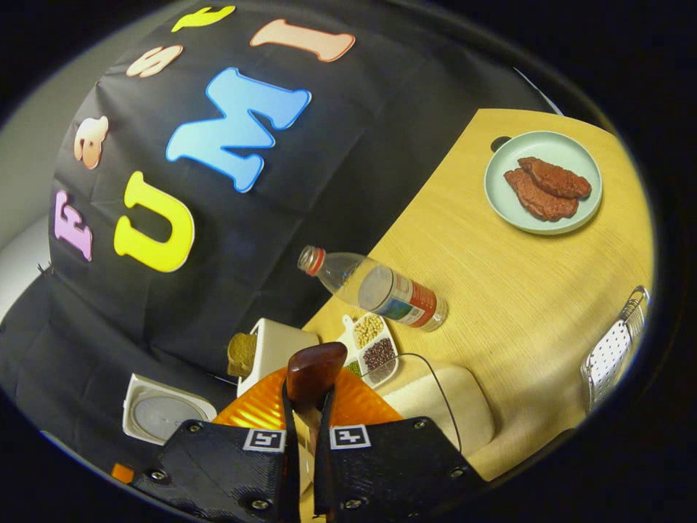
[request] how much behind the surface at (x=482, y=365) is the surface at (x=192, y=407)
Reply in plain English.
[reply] Looks like 12.1 centimeters.
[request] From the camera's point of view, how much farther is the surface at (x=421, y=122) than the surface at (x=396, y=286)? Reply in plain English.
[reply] Around 21.8 centimeters, I think.
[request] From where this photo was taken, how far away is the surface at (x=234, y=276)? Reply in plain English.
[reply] Looks like 64.5 centimeters.
